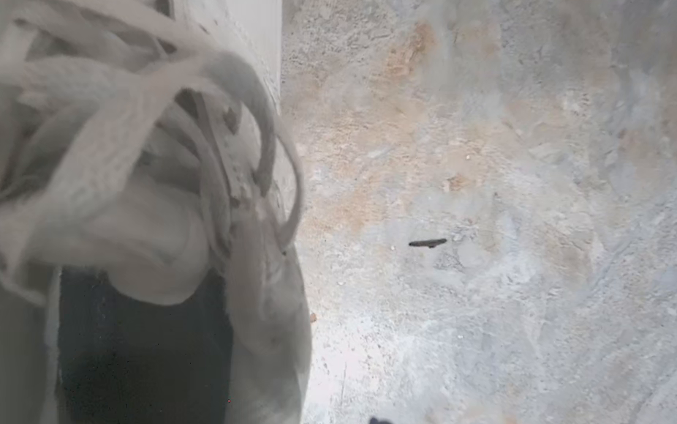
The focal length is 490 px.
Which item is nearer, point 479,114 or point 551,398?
point 479,114

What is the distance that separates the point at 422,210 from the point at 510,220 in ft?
0.151

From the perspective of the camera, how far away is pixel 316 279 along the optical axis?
0.215 m

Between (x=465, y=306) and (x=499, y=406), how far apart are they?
0.166 ft

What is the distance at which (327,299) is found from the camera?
219 mm

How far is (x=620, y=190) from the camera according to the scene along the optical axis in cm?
27.3

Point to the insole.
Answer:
(156, 385)

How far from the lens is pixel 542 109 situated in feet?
0.816

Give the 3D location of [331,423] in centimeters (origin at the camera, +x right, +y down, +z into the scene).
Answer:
(-0.6, 8.5, 22.8)

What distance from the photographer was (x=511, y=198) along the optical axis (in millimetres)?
248

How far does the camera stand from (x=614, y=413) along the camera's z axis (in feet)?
0.952

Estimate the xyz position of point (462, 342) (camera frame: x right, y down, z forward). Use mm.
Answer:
(52, 54, 249)

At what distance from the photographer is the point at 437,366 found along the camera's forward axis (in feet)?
0.806

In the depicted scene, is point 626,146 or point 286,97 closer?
point 286,97

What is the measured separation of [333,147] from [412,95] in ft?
0.138

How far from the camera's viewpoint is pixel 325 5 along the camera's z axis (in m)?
0.199

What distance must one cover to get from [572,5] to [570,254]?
0.109 metres

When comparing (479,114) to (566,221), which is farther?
(566,221)
